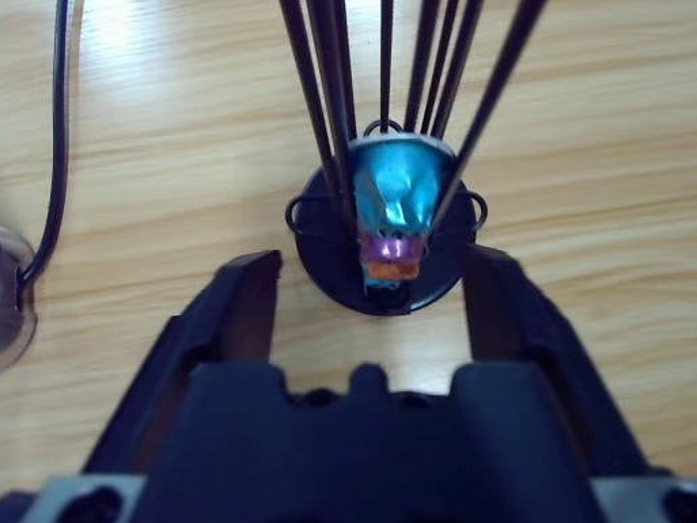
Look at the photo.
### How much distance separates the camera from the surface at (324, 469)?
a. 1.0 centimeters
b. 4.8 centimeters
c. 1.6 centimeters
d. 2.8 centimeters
b

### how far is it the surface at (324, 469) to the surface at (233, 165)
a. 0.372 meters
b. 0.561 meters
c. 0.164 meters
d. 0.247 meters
d

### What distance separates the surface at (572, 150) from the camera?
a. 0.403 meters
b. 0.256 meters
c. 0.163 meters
b

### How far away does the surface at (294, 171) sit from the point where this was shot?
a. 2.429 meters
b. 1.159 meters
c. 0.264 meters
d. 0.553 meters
c

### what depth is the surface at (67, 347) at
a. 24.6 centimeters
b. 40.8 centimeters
a

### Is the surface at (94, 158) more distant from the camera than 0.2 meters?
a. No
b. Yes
b

